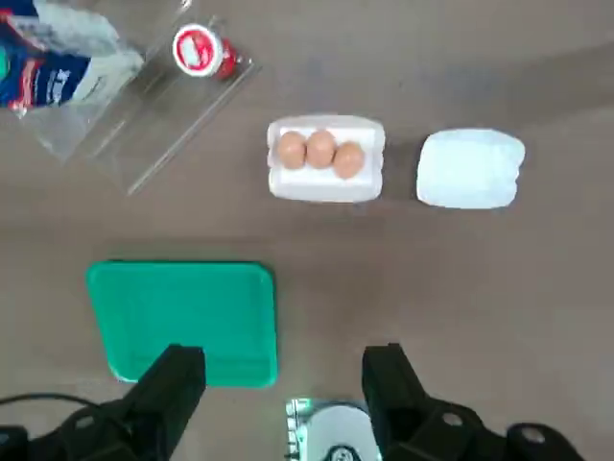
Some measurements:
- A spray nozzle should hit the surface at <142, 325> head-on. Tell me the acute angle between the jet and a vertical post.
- 2°
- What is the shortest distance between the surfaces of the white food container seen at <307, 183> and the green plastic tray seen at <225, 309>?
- 5.0 inches
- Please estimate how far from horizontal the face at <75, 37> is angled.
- 83°
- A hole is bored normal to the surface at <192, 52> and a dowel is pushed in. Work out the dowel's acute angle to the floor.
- 84°
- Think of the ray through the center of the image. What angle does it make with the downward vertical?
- 21°
